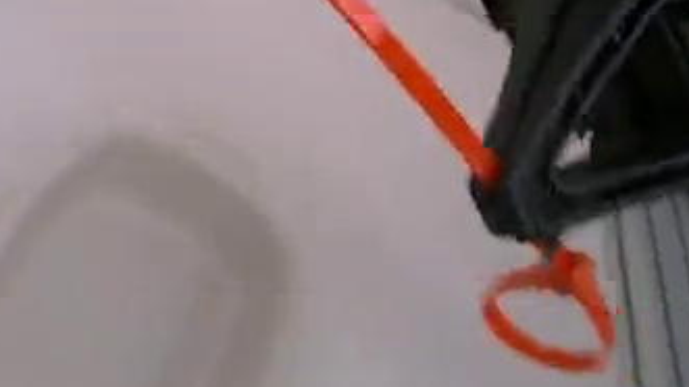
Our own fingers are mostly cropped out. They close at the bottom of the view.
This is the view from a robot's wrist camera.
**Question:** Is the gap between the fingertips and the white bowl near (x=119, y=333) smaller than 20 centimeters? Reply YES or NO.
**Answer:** NO

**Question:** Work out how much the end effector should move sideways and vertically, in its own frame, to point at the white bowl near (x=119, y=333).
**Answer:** left by 8.9 centimeters, then down by 21.0 centimeters

